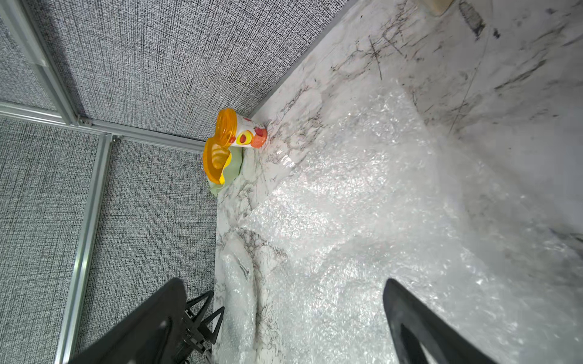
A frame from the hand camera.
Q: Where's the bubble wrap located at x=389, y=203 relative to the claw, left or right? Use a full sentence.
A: To center on the bubble wrap located at x=389, y=203, the arm must translate right.
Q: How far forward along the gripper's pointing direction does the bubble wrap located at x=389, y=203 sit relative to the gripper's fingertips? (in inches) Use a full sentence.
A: Moving straight along its axis, the tool tip reaches the level of the bubble wrap located at x=389, y=203 after 5.8 in.
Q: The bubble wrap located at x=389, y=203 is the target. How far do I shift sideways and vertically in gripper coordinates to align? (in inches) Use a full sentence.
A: The alignment correction needed for the bubble wrap located at x=389, y=203 in gripper coordinates is 5.0 in right and 2.0 in down.
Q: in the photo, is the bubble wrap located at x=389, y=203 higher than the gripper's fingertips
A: Yes.
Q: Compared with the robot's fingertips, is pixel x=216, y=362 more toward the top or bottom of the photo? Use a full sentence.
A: Pixel x=216, y=362 is nearer the bottom of the photo than the robot's fingertips.
